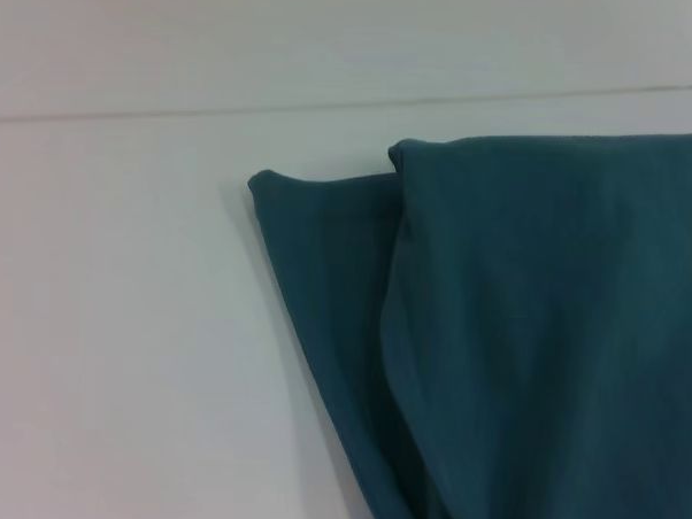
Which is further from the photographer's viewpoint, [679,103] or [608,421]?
[679,103]

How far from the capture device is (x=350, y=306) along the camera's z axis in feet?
0.901

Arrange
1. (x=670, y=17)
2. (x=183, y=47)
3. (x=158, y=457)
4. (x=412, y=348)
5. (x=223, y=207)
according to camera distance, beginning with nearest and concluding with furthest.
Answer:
(x=158, y=457) → (x=412, y=348) → (x=223, y=207) → (x=183, y=47) → (x=670, y=17)

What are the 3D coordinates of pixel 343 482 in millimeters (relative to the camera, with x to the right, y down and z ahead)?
(-1, 73, 229)

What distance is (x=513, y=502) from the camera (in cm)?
23.6

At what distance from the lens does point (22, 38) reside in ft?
1.150

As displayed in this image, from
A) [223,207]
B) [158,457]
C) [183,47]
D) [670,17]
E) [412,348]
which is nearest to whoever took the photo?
[158,457]

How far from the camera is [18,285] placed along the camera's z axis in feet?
0.842

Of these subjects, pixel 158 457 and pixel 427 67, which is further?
pixel 427 67

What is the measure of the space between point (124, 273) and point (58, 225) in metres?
0.036

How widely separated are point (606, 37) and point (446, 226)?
0.235 m

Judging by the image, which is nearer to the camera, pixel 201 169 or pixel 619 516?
pixel 619 516

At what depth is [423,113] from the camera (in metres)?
0.365

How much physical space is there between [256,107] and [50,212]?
114 mm

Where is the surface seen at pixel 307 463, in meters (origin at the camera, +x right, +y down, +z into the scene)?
(-0.013, 0.068, 0.232)

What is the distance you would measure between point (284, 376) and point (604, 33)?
0.326 metres

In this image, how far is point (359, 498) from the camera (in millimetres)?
227

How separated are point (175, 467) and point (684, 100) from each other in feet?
1.160

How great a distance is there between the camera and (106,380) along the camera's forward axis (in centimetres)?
23.8

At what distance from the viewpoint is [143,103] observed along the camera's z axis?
333 millimetres

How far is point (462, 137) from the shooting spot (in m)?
0.357

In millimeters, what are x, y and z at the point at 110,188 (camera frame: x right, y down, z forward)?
(-99, -30, 295)

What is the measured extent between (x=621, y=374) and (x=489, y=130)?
15.1 cm
